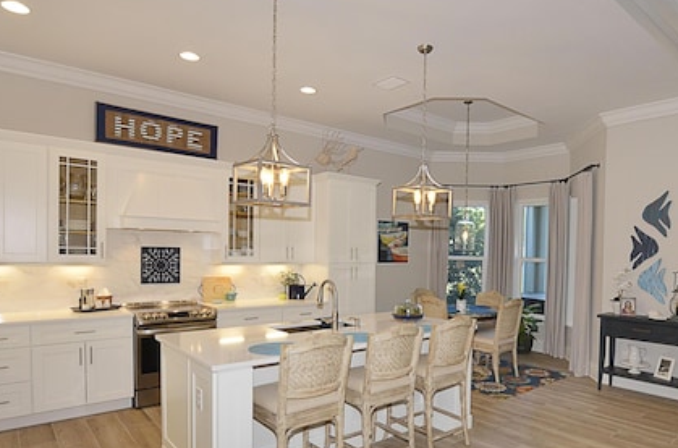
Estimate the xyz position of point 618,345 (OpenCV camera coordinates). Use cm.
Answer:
(326, 140, 514)

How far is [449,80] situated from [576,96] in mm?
1410

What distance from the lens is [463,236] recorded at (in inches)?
303

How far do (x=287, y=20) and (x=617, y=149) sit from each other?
393 centimetres

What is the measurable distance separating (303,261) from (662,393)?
437cm

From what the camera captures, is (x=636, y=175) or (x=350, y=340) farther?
(x=636, y=175)

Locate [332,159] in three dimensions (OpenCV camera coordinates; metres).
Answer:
(-0.05, -0.85, 6.66)

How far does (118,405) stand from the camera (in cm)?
469

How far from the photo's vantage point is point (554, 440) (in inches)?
143

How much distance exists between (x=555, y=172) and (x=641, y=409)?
12.1ft

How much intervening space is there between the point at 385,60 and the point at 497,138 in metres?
3.28

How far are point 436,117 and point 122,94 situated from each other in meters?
3.76

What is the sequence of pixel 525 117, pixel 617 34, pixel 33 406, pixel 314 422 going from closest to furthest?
pixel 314 422 → pixel 617 34 → pixel 33 406 → pixel 525 117

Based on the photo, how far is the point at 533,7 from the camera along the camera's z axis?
126 inches

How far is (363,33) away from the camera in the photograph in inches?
150

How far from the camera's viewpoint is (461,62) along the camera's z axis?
13.8 ft

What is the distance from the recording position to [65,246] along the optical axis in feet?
15.5

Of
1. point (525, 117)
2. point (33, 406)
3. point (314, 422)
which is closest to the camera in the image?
point (314, 422)

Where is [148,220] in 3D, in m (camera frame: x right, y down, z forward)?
(-1.82, -0.01, 5.03)

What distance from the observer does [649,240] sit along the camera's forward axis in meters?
4.92

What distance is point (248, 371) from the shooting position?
2.81 meters

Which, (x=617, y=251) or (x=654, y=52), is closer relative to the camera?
(x=654, y=52)
